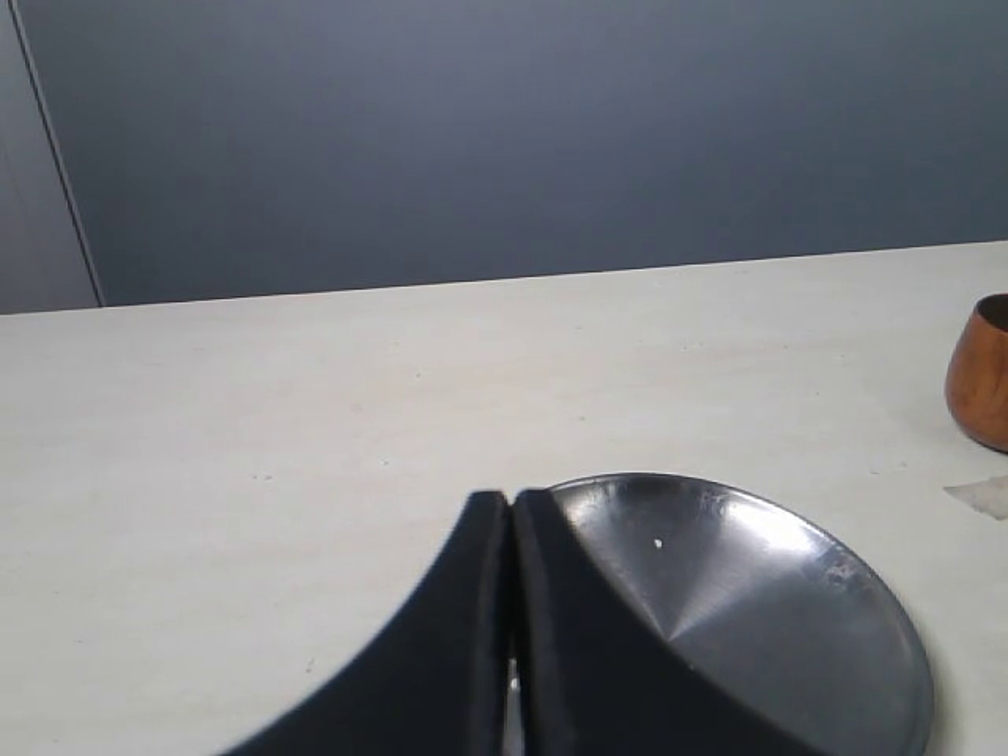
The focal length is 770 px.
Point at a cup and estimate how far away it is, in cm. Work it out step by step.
Position in the image: (980, 370)
Endpoints: (976, 303), (976, 441)
Size in pixels = 441 - 303 = 138 px
Real size ~ 8.2 cm
Distance = focal length * real size / size in pixels = 770 * 8.2 / 138 = 45.8 cm
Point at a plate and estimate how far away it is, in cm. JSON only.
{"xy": [756, 616], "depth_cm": 34.6}
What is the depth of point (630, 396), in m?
0.528
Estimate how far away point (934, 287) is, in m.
0.672
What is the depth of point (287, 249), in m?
0.895
